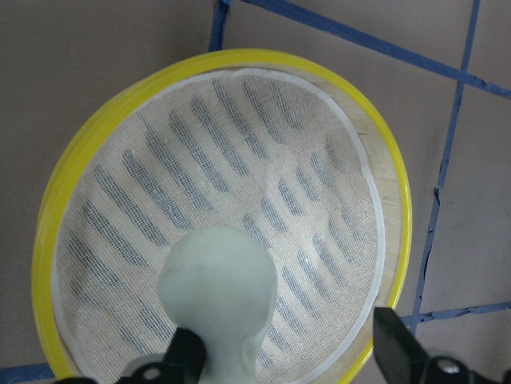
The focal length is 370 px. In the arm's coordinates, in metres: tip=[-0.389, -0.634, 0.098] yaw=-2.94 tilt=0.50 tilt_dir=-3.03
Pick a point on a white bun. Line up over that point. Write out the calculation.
White bun: at (220, 300)
Going straight down, the gripper lands at: (261, 306)
Error right in the image ≈ -0.022 m
Error up in the image ≈ 0.009 m
Image right, in the arm's axes = (cos(yaw), sin(yaw)) = (cos(-2.94), sin(-2.94)) = (-0.980, -0.200)
Image up, in the arm's axes = (-sin(yaw), cos(yaw)) = (0.200, -0.980)
Move = error right × image right + error up × image up = -0.022 × (-0.980, -0.200) + 0.009 × (0.200, -0.980) = (0.023, -0.004) m
Goal = tip + move = (-0.389, -0.634) + (0.023, -0.004) = (-0.366, -0.638) m
Length of the move = √(0.023² + (-0.004)²) = 0.023 m
Already lined up (within 0.02 m)? 0.023 ≥ 0.02, so no
